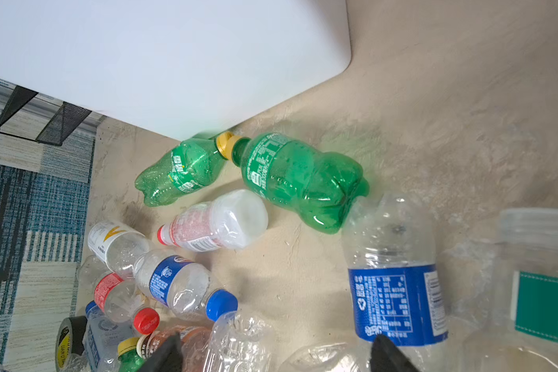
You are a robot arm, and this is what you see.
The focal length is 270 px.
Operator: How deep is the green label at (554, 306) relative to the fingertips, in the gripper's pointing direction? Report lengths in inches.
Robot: 1.0in in the pointing direction.
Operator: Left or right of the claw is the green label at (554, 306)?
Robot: Right, I think.
